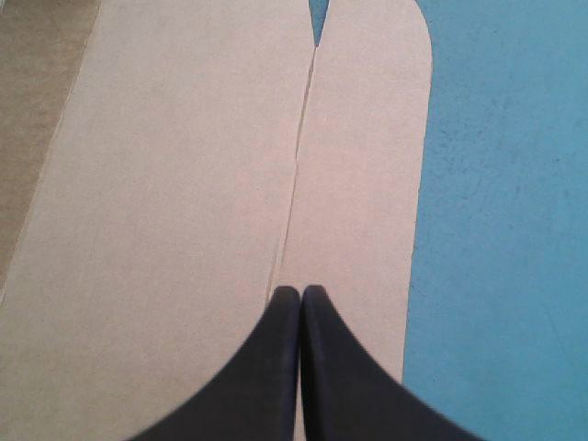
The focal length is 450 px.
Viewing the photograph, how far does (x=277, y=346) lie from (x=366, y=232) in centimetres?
26.8

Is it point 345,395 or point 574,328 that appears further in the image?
point 574,328

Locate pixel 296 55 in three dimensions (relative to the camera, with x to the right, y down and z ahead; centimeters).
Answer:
(0.3, -12.3, 39.0)

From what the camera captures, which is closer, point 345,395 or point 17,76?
point 345,395

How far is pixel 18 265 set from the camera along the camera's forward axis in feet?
1.093

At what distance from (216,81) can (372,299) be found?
21.7 cm

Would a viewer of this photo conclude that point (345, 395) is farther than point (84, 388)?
No

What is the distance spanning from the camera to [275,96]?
1.244 ft

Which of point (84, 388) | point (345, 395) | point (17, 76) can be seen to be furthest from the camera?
point (17, 76)

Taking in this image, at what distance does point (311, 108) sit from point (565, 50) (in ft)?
0.753

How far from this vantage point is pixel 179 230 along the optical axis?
348 millimetres

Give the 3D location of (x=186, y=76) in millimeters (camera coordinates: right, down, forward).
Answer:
(-88, -102, 380)

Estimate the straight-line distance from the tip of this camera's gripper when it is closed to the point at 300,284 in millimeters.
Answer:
217

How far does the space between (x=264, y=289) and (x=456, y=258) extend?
0.483 feet

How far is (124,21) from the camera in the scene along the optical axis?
39.1cm

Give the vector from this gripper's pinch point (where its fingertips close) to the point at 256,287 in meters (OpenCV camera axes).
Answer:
(-0.028, 0.033, 0.215)

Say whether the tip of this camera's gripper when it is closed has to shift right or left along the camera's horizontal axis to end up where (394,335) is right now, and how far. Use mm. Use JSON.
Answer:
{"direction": "right", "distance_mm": 72}

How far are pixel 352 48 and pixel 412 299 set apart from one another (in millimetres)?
216

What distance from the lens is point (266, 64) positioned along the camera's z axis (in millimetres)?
387

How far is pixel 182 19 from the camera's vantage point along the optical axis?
394mm

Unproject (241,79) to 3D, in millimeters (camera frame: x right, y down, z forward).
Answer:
(-43, -101, 382)

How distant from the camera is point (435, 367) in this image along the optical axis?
0.324 m

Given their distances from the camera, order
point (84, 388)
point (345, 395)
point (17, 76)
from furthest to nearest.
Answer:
1. point (17, 76)
2. point (84, 388)
3. point (345, 395)

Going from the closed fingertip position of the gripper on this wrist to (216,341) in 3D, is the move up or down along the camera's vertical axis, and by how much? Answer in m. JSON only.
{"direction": "down", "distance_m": 0.069}

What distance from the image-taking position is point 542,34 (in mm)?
403

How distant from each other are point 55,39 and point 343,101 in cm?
24.7

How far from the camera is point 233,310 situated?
33.2 centimetres
